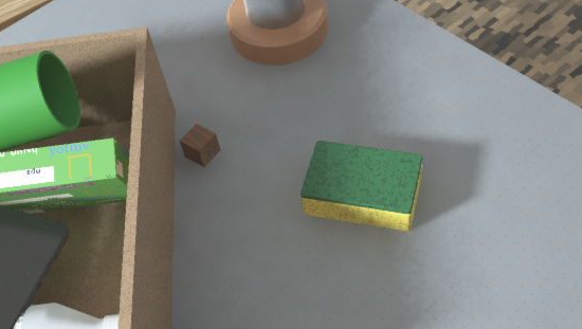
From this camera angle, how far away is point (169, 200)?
2.335ft

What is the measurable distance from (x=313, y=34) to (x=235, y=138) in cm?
15.0

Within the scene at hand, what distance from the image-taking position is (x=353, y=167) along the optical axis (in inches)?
27.18

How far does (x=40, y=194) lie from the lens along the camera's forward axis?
664 millimetres

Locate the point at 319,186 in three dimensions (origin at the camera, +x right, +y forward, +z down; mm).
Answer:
(26, 681, 21)

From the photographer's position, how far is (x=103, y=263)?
0.690 m

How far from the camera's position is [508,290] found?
0.633 m

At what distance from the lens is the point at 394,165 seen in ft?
2.254

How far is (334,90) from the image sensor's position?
803 mm

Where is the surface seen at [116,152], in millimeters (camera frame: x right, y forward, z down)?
(-154, 649, -10)

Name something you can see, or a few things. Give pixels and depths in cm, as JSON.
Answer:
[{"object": "mug", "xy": [0, 107], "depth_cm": 62.5}, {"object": "cube", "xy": [200, 145], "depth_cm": 73.8}]

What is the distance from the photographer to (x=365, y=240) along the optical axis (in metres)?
0.680
